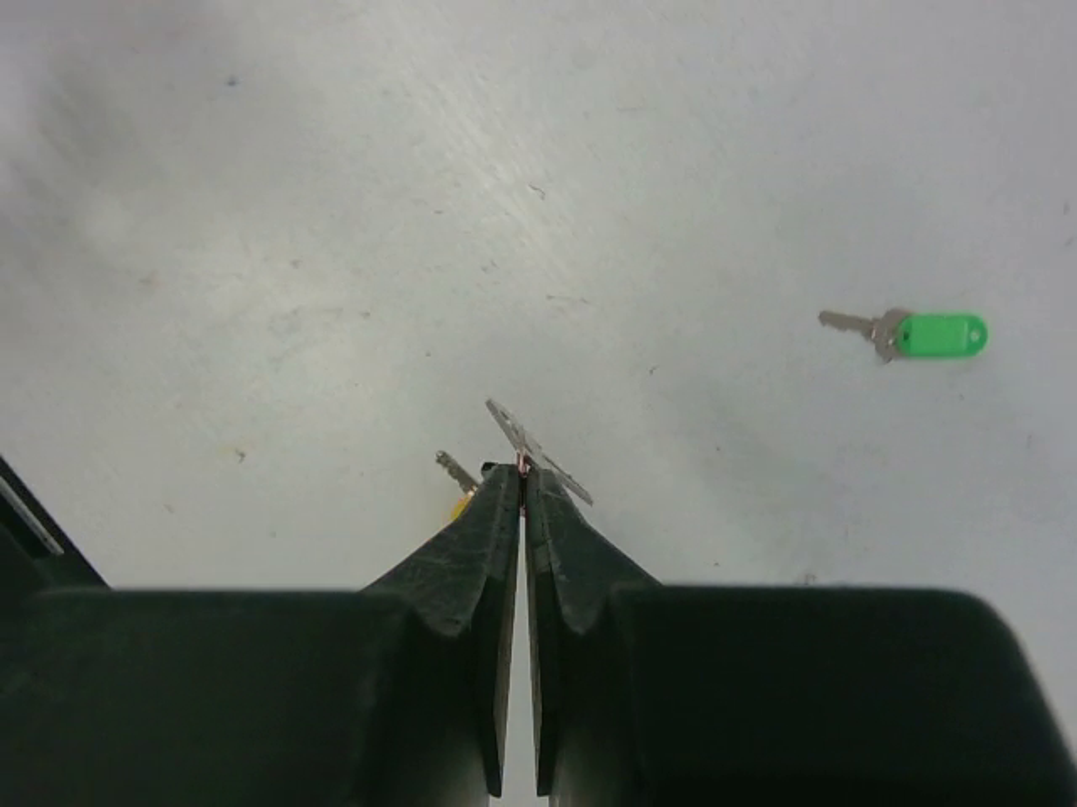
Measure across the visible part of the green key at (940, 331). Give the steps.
Actual size ≈ 2.2 cm
Endpoints: (940, 315), (940, 357)
Size in the image = 357 - 315 = 42 px
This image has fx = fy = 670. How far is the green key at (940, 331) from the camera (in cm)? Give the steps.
Depth = focal length * actual size / size in the image = 670 * 2.2 / 42 = 35.1 cm
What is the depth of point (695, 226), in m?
0.336
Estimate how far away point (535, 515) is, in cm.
11.6
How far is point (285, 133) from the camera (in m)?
0.330
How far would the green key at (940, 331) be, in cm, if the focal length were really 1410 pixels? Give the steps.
Depth = focal length * actual size / size in the image = 1410 * 2.2 / 42 = 73.9 cm
